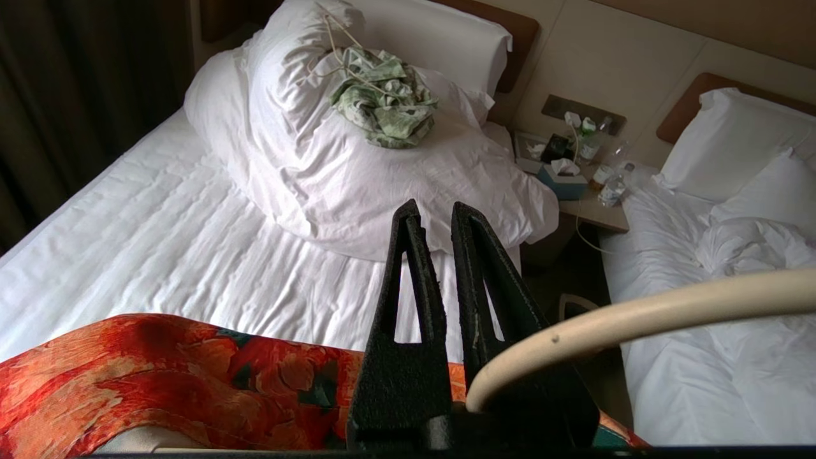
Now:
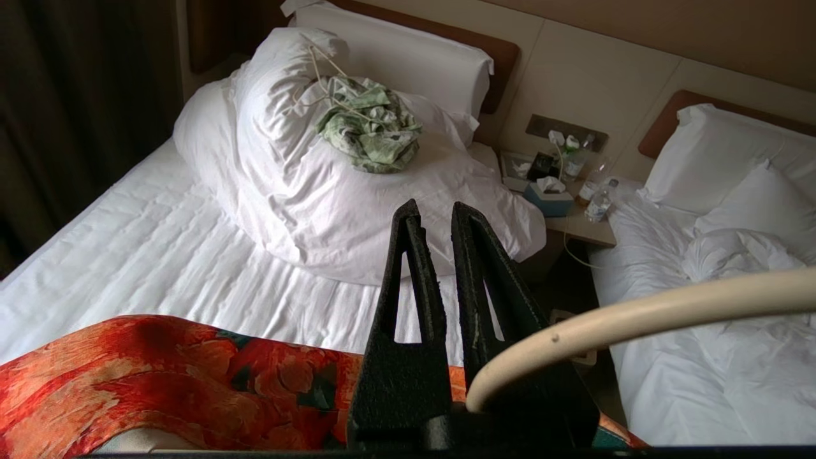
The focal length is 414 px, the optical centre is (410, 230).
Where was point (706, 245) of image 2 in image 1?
[722, 233]
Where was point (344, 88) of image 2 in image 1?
[359, 59]
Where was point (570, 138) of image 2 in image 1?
[586, 120]
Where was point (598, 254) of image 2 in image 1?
[610, 239]
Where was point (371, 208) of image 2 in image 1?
[384, 184]
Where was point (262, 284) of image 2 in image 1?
[273, 256]
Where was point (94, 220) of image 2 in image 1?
[104, 188]
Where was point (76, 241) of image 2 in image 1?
[88, 208]
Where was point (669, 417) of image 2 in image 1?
[675, 404]
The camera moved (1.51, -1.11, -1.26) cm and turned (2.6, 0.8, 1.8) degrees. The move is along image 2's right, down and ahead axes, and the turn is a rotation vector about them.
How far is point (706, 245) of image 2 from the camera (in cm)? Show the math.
Match in image 1: (722, 233)
Lens distortion: small
Corrected for the turn = (722, 233) rotated by (-2.6, -0.8, -1.8) degrees = (714, 242)
Parallax in x = 714 - 706 = 8 px, too small to triangulate
Estimated depth ≈ 138.1 cm
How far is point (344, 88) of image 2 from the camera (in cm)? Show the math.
Match in image 1: (359, 59)
Lens distortion: small
Corrected for the turn = (359, 59) rotated by (-2.6, -0.8, -1.8) degrees = (349, 82)
Parallax in y = 82 - 88 = -6 px, too small to triangulate
Estimated depth ≈ 104.9 cm
